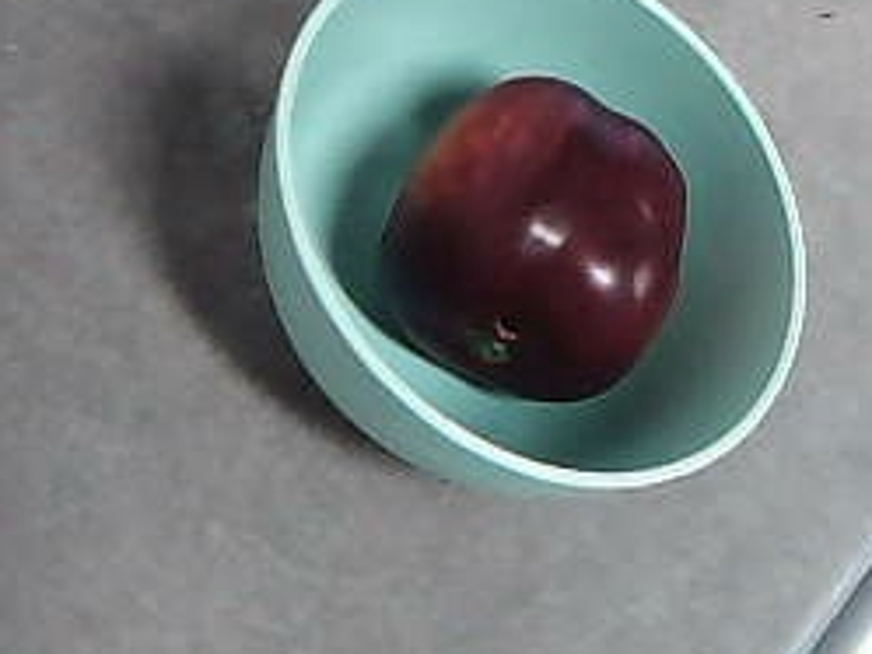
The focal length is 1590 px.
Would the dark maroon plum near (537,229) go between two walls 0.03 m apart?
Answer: No
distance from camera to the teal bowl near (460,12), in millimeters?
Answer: 347 mm.
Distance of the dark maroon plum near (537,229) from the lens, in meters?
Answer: 0.315 m or so.
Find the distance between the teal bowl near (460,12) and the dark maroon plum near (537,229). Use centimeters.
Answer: roughly 6.2 cm
